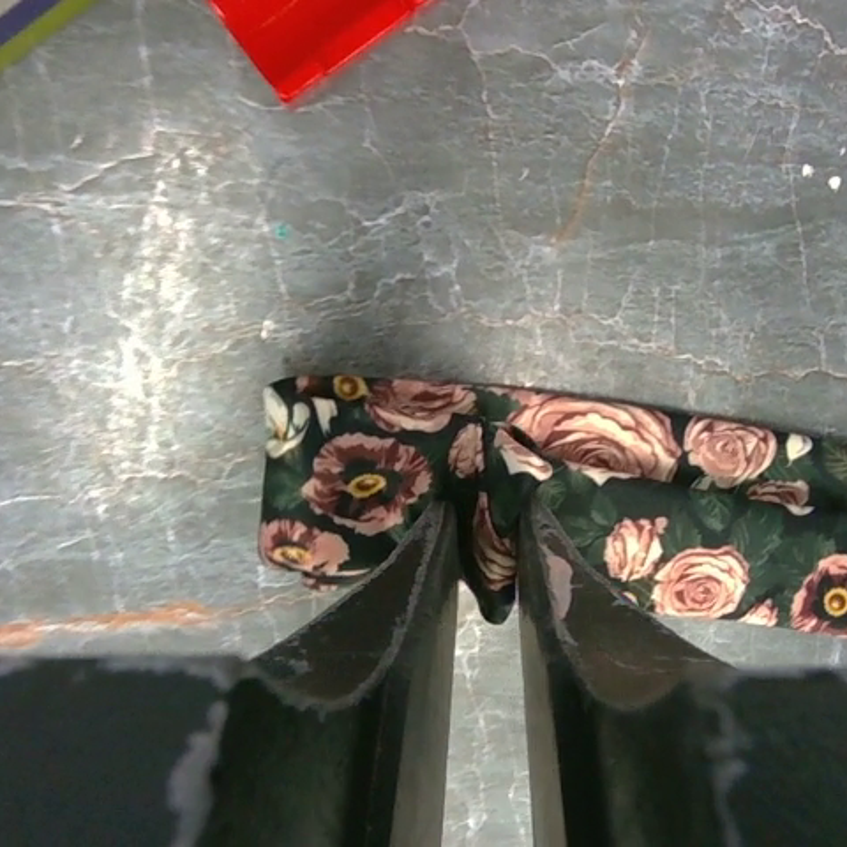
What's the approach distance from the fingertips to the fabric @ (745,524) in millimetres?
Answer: about 9 millimeters
